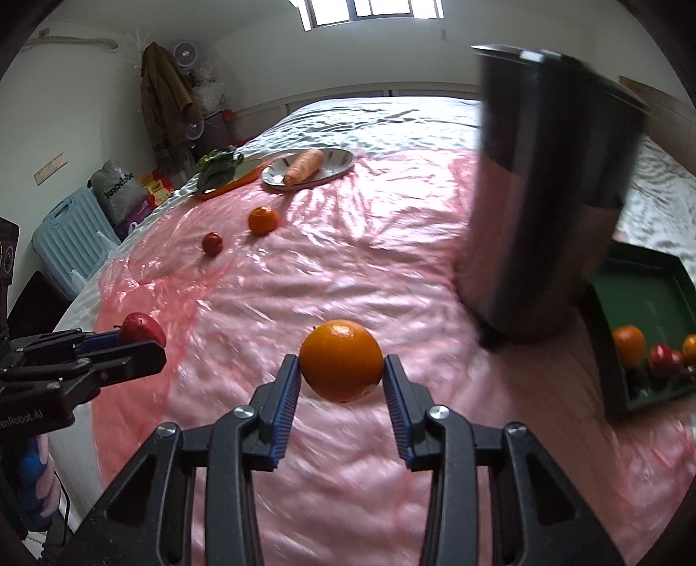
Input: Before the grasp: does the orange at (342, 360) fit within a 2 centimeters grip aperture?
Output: no
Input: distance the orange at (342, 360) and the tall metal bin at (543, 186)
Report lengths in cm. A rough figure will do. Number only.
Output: 14
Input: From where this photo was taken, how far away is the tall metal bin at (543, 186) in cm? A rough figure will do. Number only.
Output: 11
